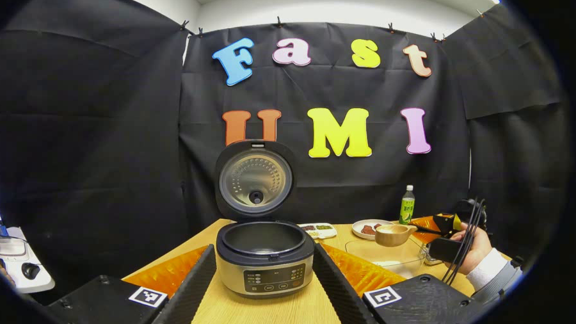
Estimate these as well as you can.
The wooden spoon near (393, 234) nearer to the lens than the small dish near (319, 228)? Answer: yes
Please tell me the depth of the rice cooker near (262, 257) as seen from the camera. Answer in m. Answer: roughly 0.363 metres
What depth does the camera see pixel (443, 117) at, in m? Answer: roughly 0.952 metres
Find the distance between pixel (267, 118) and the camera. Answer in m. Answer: roughly 1.066 metres
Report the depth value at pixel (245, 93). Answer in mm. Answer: roughly 1068 millimetres
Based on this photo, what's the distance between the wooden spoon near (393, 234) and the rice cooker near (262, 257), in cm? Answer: roughly 28.6 centimetres
